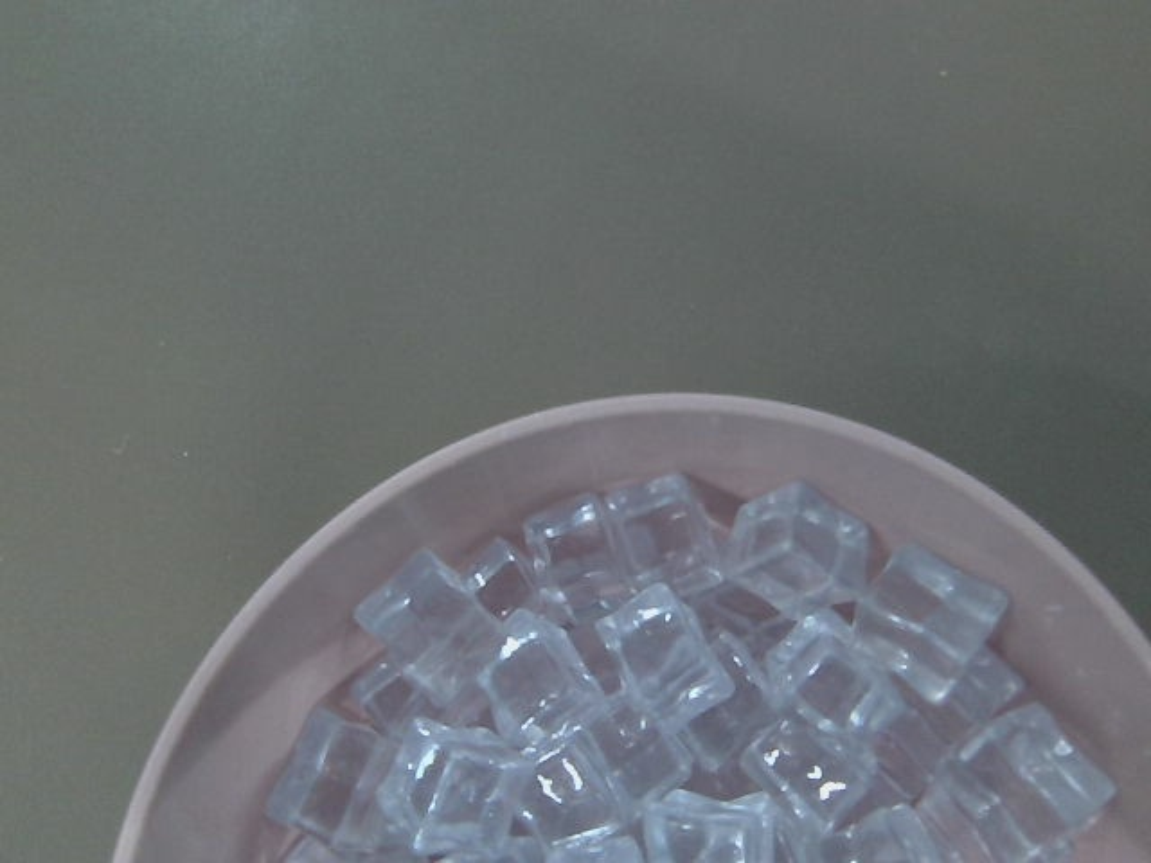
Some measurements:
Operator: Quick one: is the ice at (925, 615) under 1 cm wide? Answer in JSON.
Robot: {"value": false}
